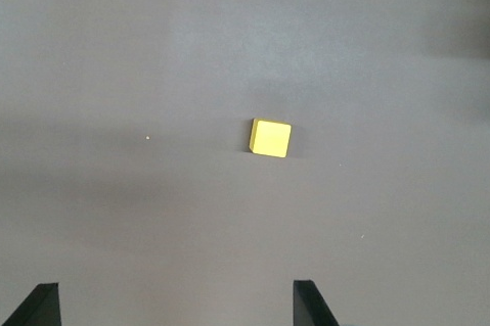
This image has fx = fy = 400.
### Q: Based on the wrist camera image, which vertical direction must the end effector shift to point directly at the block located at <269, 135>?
up

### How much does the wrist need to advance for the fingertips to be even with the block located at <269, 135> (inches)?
about 16.7 inches

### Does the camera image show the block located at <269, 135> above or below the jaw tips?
above

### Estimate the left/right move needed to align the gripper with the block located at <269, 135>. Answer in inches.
4.4 inches right

